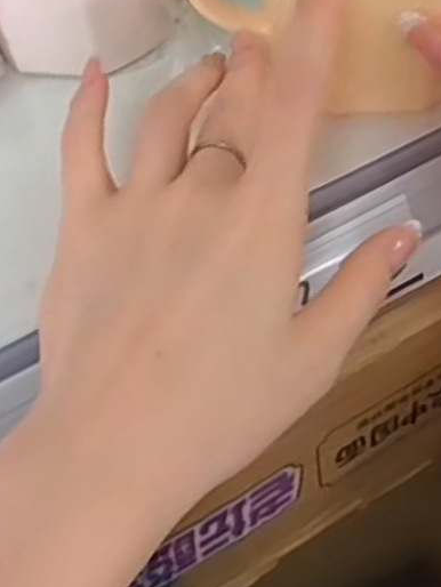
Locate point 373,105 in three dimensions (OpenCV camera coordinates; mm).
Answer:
(57, -71, 306)

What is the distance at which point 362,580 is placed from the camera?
0.569m

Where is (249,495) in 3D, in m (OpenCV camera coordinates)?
(0.011, 0.073, 0.309)

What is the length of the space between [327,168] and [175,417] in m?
0.133

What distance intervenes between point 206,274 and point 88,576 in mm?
75

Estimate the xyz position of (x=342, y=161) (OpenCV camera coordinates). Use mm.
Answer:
(45, -48, 300)

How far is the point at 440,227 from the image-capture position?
1.127 feet

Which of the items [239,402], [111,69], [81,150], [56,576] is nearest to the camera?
[56,576]

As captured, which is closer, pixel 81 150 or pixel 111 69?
pixel 81 150

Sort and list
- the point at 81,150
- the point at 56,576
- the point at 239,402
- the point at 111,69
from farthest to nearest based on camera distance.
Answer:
the point at 111,69, the point at 81,150, the point at 239,402, the point at 56,576

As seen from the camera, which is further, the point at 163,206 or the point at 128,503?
the point at 163,206

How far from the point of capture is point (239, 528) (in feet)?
1.043

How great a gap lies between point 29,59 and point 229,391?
19.0 cm

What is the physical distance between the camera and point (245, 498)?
12.16 inches

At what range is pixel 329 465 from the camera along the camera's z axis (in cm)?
32.7

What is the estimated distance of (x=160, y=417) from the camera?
20.1cm

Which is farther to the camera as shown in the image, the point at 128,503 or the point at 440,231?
the point at 440,231

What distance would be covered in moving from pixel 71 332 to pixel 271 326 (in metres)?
0.052

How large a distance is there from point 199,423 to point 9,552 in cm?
5.1

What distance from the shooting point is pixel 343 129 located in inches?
12.09

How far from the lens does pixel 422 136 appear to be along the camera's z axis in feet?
0.964

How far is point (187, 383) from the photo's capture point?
205 millimetres
